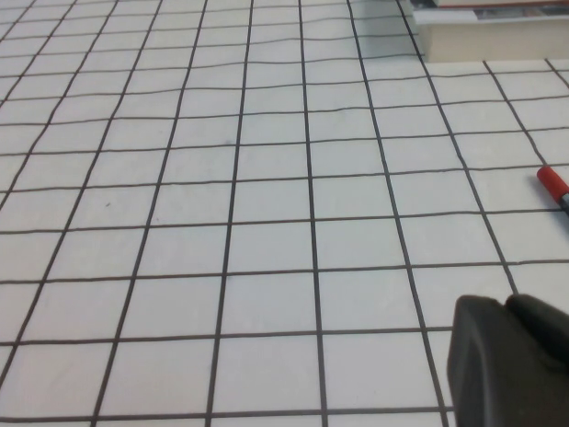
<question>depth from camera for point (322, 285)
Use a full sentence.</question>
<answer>The image puts point (322, 285) at a depth of 0.308 meters.</answer>
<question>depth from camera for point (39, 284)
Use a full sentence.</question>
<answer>The image puts point (39, 284) at a depth of 0.334 meters.</answer>
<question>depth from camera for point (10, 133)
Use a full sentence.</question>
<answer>The image puts point (10, 133) at a depth of 0.469 meters.</answer>
